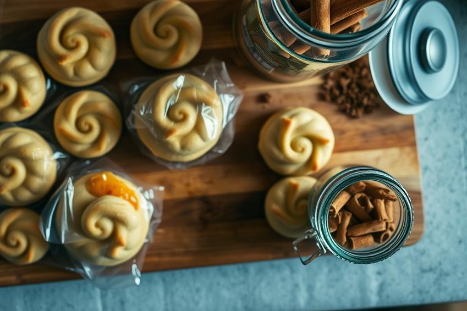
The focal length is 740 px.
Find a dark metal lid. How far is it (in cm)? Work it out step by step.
Position in the image: (417, 55)
Opposite edges: (401, 112), (433, 0)
Span in the image = √((433 − 401)² + (112 − 0)²) = 116 px
Real span ≈ 9.8 cm
Distance from the camera = focal length × real span / span in the image = 740 × 9.8 / 116 = 62.5 cm
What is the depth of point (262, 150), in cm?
62.3
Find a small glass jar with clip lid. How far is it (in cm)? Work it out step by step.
Position in the image: (362, 212)
Opposite edges: (293, 242), (411, 203)
Span in the image = √((411 − 293)² + (242 − 203)²) = 124 px
Real span ≈ 9.6 cm
Distance from the camera = focal length × real span / span in the image = 740 × 9.6 / 124 = 57.3 cm
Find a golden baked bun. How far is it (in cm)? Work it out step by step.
Position in the image: (104, 219)
Opposite edges: (98, 172), (110, 264)
Span in the image = √((110 − 98)² + (264 − 172)²) = 93 px
Real span ≈ 7.6 cm
Distance from the camera = focal length × real span / span in the image = 740 × 7.6 / 93 = 60.5 cm
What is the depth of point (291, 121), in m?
0.61
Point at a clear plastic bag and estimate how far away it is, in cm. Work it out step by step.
Position in the image: (103, 223)
Opposite edges: (80, 162), (127, 284)
Span in the image = √((127 − 80)² + (284 − 162)²) = 131 px
Real span ≈ 10.8 cm
Distance from the camera = focal length × real span / span in the image = 740 × 10.8 / 131 = 61.0 cm
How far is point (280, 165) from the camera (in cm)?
61.6
